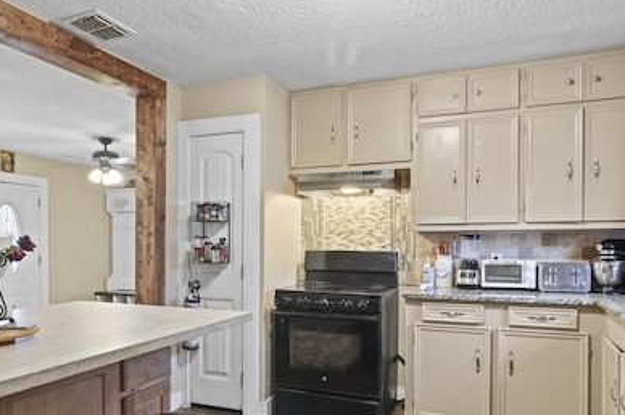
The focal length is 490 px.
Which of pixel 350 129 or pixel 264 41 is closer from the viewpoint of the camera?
pixel 264 41

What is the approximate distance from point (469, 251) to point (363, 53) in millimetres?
1601

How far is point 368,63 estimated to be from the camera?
10.8 feet

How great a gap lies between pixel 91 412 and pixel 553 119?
3.05m

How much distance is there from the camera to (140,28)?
280 centimetres

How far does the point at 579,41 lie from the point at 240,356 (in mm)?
2959

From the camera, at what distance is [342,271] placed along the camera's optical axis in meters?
3.87

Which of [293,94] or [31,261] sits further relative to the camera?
[31,261]

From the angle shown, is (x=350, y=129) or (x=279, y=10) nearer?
(x=279, y=10)

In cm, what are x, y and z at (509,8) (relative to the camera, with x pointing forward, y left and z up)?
(258, -100, 100)

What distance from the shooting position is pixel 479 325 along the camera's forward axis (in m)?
2.97

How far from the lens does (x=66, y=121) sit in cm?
466

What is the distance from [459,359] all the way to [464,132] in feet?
4.94

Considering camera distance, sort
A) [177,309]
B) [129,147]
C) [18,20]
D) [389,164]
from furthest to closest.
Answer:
[129,147] → [389,164] → [18,20] → [177,309]

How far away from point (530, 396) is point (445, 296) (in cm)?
75

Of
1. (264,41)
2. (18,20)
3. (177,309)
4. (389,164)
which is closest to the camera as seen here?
(177,309)

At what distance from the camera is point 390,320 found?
3421 millimetres

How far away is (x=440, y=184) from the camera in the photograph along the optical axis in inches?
134

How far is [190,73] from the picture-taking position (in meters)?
3.51

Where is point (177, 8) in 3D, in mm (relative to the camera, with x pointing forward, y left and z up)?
(2590, 695, 1018)

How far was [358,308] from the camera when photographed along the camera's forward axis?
317 cm

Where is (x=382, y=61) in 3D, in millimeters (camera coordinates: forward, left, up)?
(3275, -456, 942)

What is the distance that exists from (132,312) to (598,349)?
2.49 metres
